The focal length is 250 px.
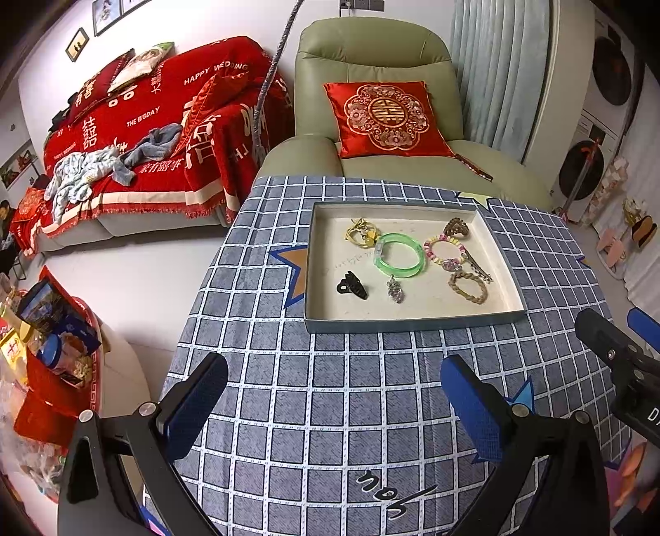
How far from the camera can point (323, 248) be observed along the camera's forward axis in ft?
1.228

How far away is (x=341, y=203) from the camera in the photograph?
395 mm

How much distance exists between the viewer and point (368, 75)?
81.0 centimetres

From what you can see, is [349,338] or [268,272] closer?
[349,338]

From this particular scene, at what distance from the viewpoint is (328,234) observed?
391mm

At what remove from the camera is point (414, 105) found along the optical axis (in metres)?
0.759

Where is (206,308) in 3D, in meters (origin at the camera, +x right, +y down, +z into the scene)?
(-0.172, 0.037, 0.317)

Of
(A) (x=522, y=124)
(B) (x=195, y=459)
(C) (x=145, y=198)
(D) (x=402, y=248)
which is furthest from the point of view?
(C) (x=145, y=198)

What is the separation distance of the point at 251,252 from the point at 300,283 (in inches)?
4.04

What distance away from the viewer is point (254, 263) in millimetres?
365

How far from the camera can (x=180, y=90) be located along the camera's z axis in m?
0.943

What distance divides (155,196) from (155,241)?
0.424 m

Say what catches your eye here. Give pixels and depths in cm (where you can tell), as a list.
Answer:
- silver pendant (395, 290): 32.4 cm
- braided brown bracelet (468, 285)
- shallow grey tray (412, 323): 27.4 cm
- red-covered sofa (154, 99): 95.1 cm
- beaded bracelet (446, 251)
- table (330, 412): 24.1 cm

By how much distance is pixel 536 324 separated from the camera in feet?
0.945

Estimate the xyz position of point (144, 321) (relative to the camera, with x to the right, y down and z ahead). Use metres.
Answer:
(-0.834, 0.177, 0.892)

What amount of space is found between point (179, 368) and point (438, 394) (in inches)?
12.27

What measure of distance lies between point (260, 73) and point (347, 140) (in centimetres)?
81.7

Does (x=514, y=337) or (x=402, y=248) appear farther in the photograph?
(x=402, y=248)
